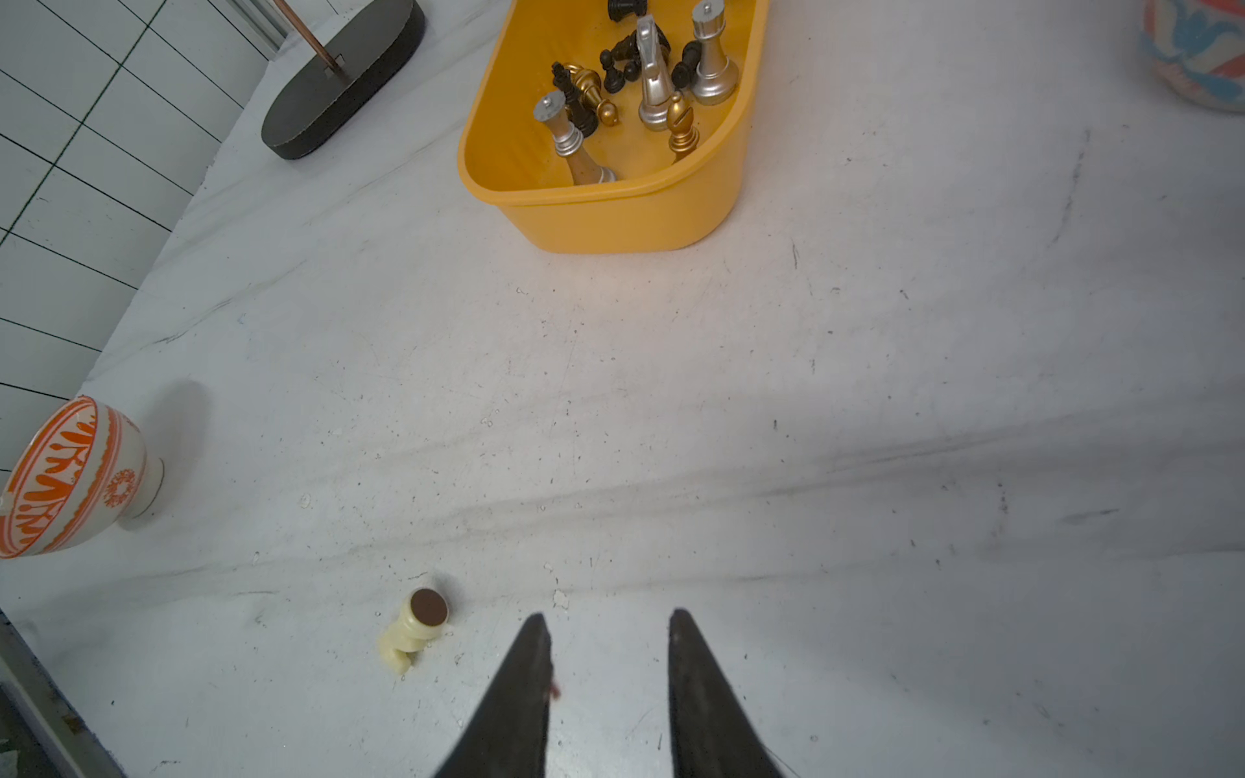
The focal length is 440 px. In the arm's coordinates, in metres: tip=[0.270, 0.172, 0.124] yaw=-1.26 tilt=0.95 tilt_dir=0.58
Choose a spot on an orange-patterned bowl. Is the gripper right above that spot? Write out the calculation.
Orange-patterned bowl: pixel (97, 452)
Going straight down, the gripper lands at: (695, 624)
Error right in the image ≈ -0.404 m
Error up in the image ≈ 0.093 m
Image right, in the arm's axes = (cos(yaw), sin(yaw)) = (cos(-1.26), sin(-1.26)) = (0.306, -0.952)
Image up, in the arm's axes = (-sin(yaw), cos(yaw)) = (0.952, 0.306)
Move = error right × image right + error up × image up = -0.404 × (0.306, -0.952) + 0.093 × (0.952, 0.306) = (-0.035, 0.413) m
New position = tip + move = (0.270, 0.172) + (-0.035, 0.413) = (0.235, 0.585) m
Distance to move = √((-0.035)² + 0.413²) = 0.414 m
Lined up (within 0.02 m)? 0.414 ≥ 0.02, so no
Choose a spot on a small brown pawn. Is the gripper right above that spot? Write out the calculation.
Small brown pawn: pixel (685, 133)
Going straight down, the gripper lands at: (695, 624)
Error right in the image ≈ 0.019 m, ignoring height (the point only appears left of the landing spot because of the viewpoint)
Error up in the image ≈ 0.214 m
Image right, in the arm's axes = (cos(yaw), sin(yaw)) = (cos(-1.26), sin(-1.26)) = (0.306, -0.952)
Image up, in the arm's axes = (-sin(yaw), cos(yaw)) = (0.952, 0.306)
Move = error right × image right + error up × image up = 0.019 × (0.306, -0.952) + 0.214 × (0.952, 0.306) = (0.210, 0.047) m
New position = tip + move = (0.270, 0.172) + (0.210, 0.047) = (0.480, 0.219) m
Distance to move = √(0.210² + 0.047²) = 0.215 m
Lined up (within 0.02 m)? 0.215 ≥ 0.02, so no
